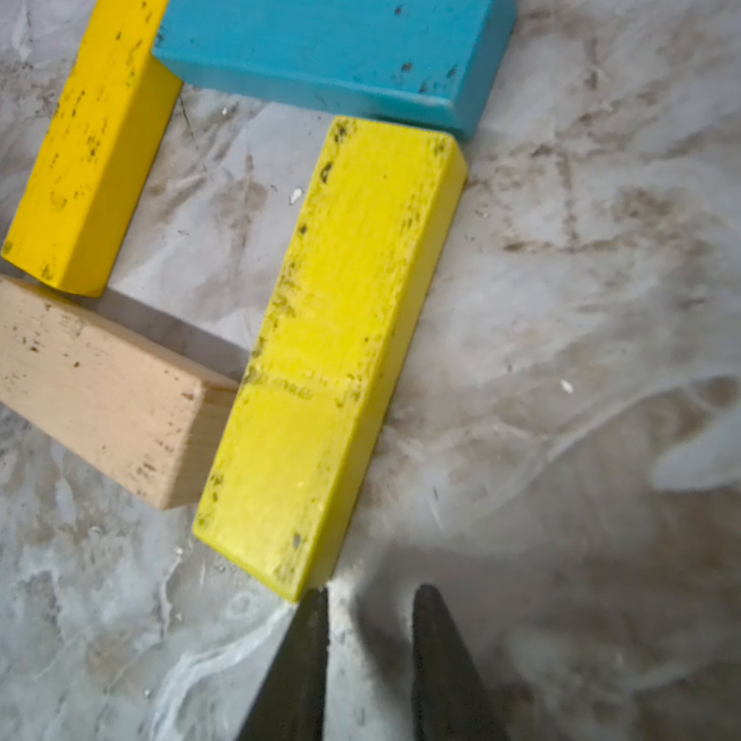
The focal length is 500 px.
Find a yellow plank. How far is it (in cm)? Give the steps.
Pixel: (375, 219)
Edges: (253, 574), (405, 127)
Size in pixels = sqrt((405 - 253)**2 + (574 - 127)**2) = 472 px
Real size ~ 8.8 cm
Distance = focal length * real size / size in pixels = 500 * 8.8 / 472 = 9.3 cm
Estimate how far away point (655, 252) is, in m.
0.091
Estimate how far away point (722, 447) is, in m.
0.083
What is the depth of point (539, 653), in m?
0.089
